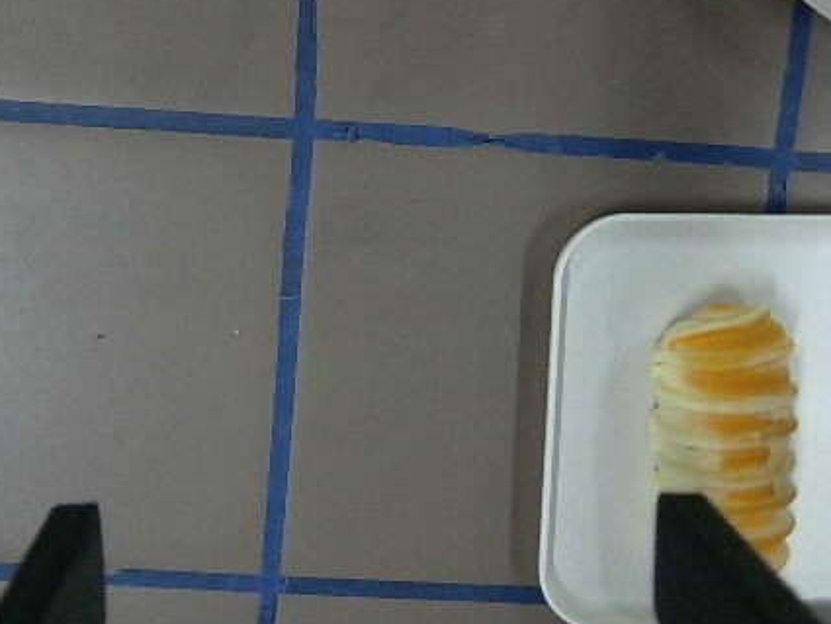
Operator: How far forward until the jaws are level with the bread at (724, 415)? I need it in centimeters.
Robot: 25.5 cm
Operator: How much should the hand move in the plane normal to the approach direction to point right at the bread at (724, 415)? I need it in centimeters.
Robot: right 18.2 cm, down 7.6 cm
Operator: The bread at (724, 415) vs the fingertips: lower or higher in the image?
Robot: higher
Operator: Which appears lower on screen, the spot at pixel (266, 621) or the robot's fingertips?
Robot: the spot at pixel (266, 621)
